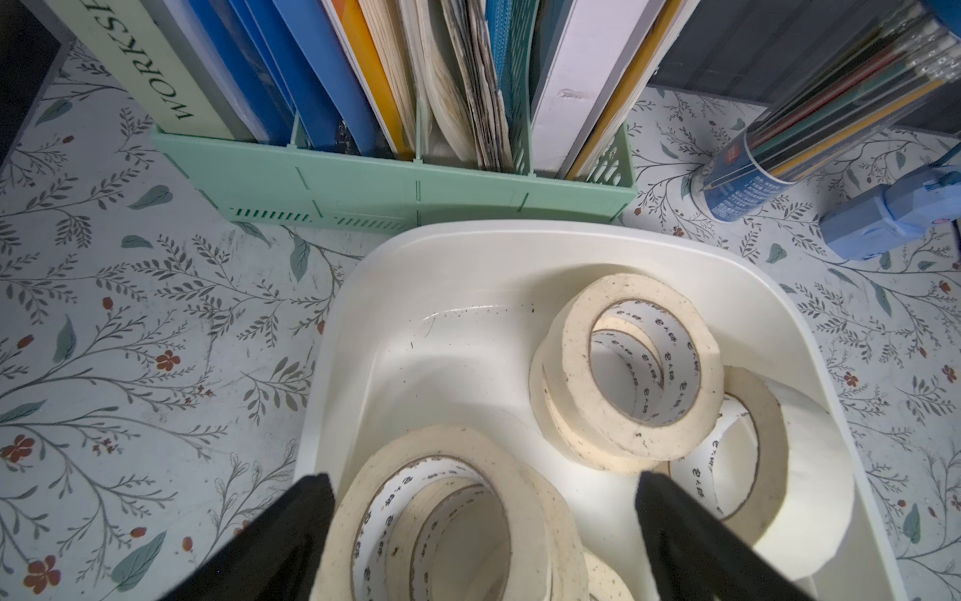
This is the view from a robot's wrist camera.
Prompt: From the wrist camera view, how far is the mint-green file holder seen at <416, 191> from the fingertips? In cm, please. Return JSON.
Response: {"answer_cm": 20.5}

